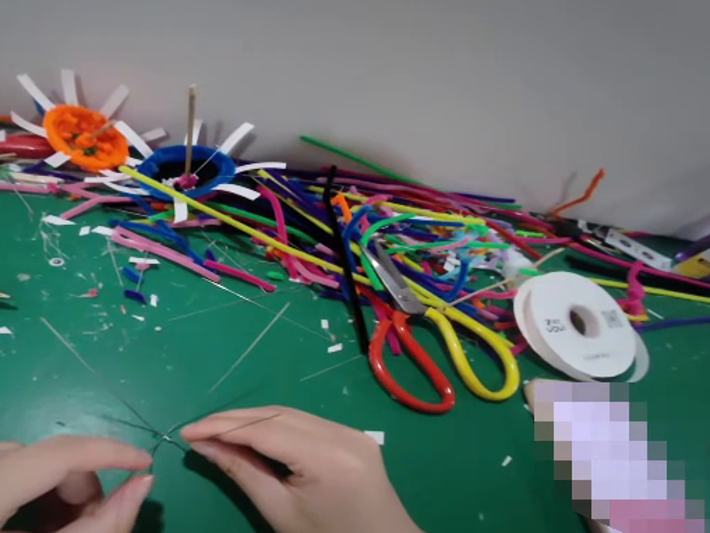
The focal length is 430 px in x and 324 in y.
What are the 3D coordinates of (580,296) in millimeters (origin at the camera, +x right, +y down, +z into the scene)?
(185, 37, 436)

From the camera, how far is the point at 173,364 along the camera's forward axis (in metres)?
0.257

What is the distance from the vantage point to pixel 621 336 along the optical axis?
17.24 inches

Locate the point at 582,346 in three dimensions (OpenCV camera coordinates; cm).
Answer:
(17.6, 8.8, 40.4)

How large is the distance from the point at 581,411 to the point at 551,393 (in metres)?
0.032

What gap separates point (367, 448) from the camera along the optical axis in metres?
0.192

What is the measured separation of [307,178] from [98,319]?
0.952 ft

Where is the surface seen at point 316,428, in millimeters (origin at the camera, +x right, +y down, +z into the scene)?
(-18, 98, 193)

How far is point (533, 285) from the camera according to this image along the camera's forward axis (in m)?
0.413

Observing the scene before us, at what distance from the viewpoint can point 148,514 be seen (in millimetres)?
187

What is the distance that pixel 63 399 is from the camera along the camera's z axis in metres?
0.213

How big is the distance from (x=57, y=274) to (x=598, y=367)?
1.427 ft

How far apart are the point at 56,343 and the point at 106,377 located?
4.5 centimetres

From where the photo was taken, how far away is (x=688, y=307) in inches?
22.42

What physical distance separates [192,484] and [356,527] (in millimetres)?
95

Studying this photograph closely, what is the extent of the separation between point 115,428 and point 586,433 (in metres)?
0.344

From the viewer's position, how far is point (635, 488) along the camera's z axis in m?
0.382

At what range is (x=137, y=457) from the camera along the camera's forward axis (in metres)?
0.146
